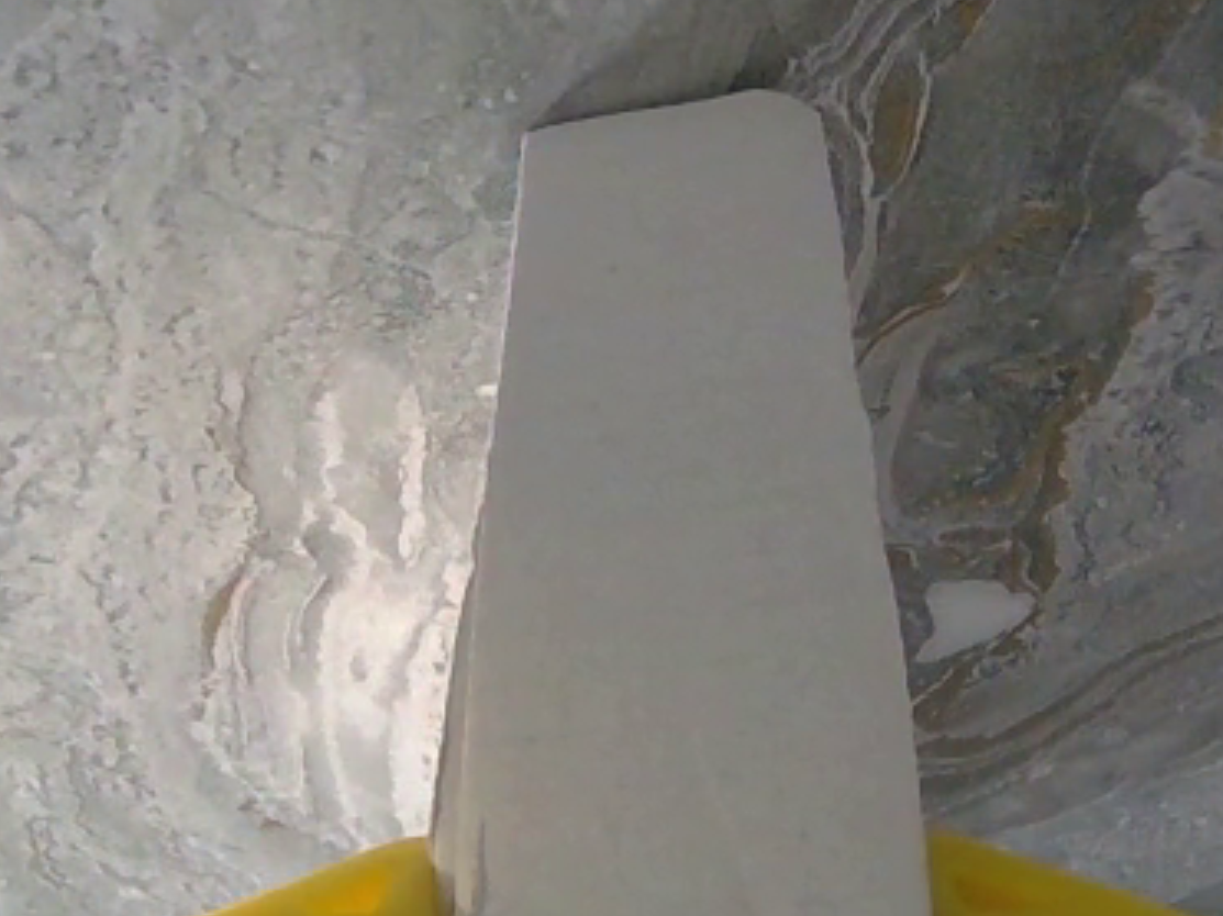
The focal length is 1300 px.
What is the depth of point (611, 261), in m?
0.115
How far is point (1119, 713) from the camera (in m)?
0.228
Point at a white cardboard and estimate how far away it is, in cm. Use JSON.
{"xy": [677, 841], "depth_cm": 7.8}
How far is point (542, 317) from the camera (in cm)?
11.2
